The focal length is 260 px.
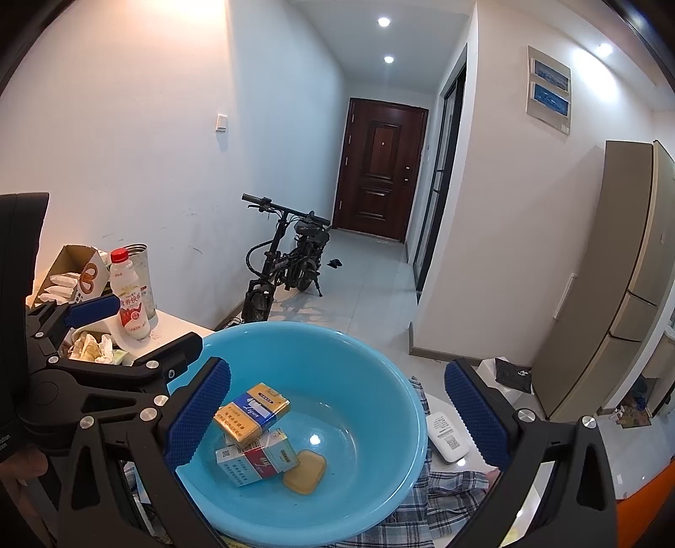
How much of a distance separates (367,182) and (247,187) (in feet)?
8.302

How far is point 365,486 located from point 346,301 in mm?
1937

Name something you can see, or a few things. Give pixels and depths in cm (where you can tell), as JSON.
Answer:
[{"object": "soap bar", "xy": [305, 471], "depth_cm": 25.9}, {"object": "plaid cloth", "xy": [447, 498]}]

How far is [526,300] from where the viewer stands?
4.213 ft

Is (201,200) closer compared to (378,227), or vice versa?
(201,200)

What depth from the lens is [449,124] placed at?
6.749ft

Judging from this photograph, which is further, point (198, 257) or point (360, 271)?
point (360, 271)

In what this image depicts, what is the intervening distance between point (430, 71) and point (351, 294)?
274.7cm

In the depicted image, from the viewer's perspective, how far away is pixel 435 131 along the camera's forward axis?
2557 mm

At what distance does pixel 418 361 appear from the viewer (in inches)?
62.38

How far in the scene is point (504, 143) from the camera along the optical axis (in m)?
0.989

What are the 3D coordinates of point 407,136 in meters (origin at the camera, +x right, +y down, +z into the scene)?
(1.012, -2.139, 3.212)

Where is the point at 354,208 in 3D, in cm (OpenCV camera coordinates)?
(26.4, -116.2, 383.0)

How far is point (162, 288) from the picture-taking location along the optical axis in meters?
0.995

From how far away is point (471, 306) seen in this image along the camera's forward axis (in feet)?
4.567

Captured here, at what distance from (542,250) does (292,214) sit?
56.77 inches

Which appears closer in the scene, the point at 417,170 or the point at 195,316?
the point at 195,316

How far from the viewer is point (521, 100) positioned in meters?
0.845
